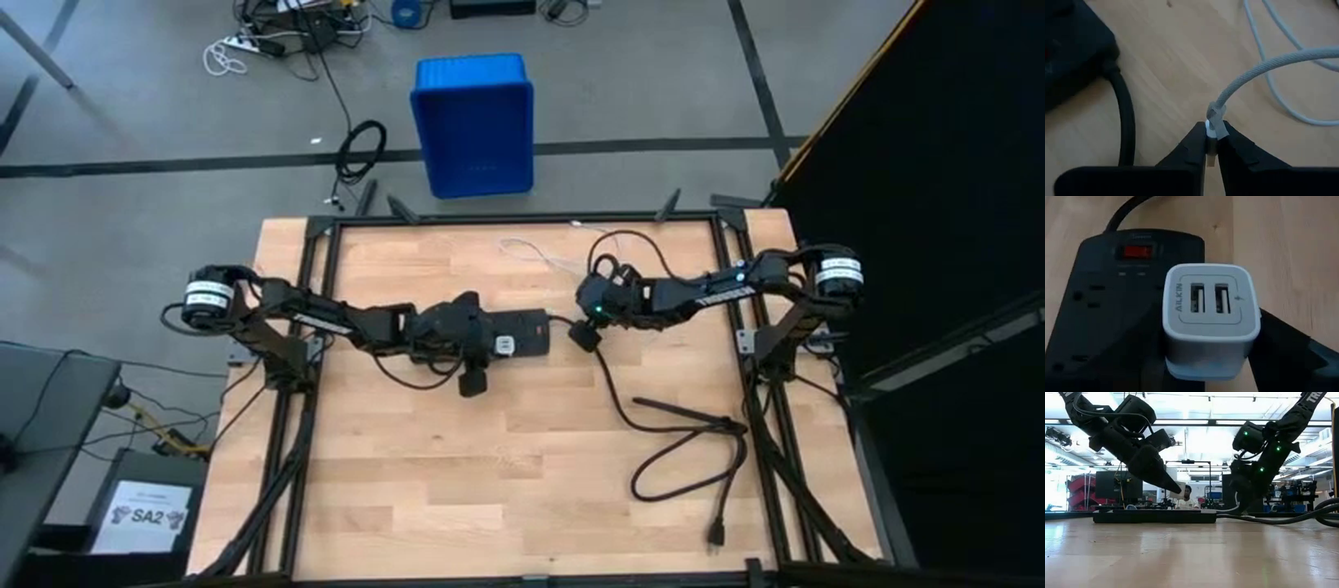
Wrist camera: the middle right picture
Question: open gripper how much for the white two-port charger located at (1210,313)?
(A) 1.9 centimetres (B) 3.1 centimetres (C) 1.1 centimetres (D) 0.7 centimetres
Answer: (B) 3.1 centimetres

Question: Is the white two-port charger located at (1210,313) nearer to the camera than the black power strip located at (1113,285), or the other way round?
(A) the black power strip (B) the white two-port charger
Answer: (B) the white two-port charger

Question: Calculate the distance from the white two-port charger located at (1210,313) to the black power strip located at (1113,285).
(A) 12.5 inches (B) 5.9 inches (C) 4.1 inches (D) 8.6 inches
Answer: (C) 4.1 inches

